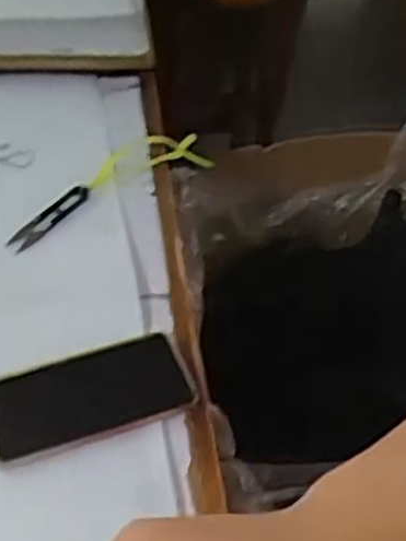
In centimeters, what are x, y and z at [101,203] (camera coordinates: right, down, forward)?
(-9.9, -6.4, 76.9)

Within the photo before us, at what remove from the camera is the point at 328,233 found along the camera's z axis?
1.28 metres

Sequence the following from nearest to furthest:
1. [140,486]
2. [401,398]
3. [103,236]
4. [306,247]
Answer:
[140,486]
[103,236]
[401,398]
[306,247]

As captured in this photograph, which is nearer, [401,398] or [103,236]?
[103,236]

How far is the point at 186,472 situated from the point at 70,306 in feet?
0.68

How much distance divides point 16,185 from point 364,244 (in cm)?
64.6

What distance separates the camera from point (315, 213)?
125.3 cm

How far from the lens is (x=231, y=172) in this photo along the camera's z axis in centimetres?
114.8

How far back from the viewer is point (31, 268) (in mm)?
742

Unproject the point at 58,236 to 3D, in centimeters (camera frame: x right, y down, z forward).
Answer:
(-13.6, -3.2, 74.8)

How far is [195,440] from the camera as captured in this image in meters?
0.62

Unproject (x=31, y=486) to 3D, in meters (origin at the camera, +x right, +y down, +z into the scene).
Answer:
(-0.125, 0.158, 0.573)

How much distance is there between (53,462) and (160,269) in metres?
0.23

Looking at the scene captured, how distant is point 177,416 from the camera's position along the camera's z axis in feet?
2.07

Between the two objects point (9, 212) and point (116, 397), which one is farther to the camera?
point (9, 212)

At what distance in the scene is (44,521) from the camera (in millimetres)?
557

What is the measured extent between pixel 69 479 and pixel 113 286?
207 millimetres

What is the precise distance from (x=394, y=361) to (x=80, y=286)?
61.0cm

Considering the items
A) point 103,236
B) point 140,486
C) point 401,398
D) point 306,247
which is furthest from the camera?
point 306,247

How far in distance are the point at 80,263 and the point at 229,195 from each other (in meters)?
0.49

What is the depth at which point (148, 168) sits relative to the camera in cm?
83.6

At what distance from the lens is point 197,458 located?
0.61 metres

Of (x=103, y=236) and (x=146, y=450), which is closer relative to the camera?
(x=146, y=450)
